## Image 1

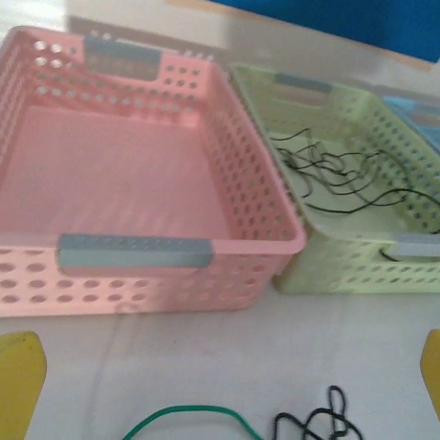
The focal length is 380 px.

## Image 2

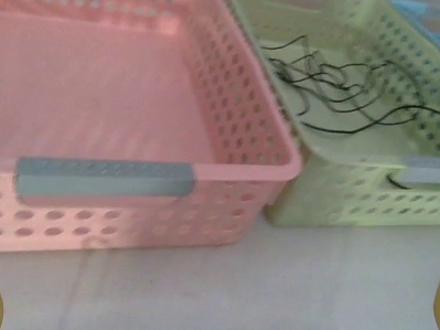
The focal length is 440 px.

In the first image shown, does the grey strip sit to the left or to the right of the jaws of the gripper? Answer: left
